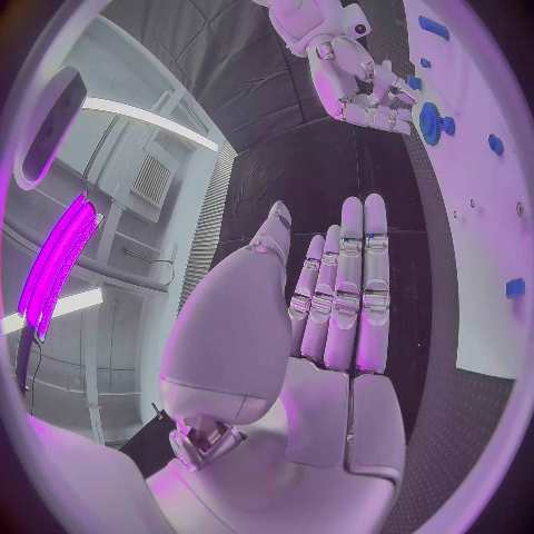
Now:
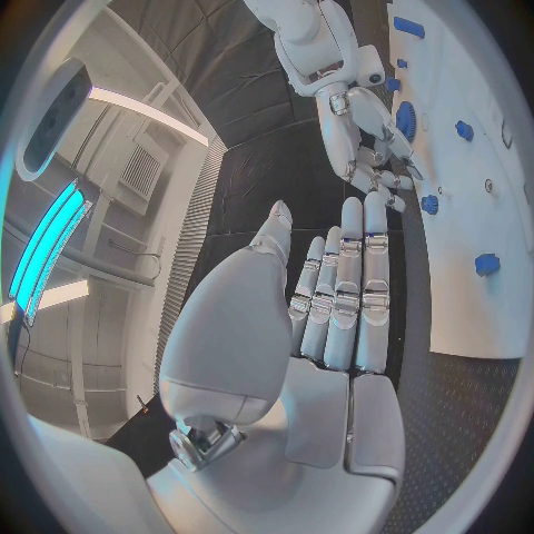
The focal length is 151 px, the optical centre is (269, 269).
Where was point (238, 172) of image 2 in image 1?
[249, 177]
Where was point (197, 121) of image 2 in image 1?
[206, 128]
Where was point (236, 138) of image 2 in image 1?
[246, 143]
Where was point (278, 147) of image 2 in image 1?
[289, 149]
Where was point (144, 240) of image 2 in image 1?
[157, 247]
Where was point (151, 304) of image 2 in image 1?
[165, 310]
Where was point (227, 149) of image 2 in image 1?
[237, 154]
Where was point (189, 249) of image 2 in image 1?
[202, 255]
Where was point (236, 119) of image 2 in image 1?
[245, 123]
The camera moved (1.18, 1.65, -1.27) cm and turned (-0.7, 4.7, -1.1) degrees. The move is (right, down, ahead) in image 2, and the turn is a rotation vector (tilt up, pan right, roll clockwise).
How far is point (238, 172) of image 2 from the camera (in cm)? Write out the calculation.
Match in image 1: (249, 177)
Lens distortion: too large to triangulate
Depth by eye ≈ 116.4 cm
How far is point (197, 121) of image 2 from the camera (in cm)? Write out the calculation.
Match in image 1: (206, 128)
Lens distortion: too large to triangulate
Depth by eye ≈ 199.6 cm
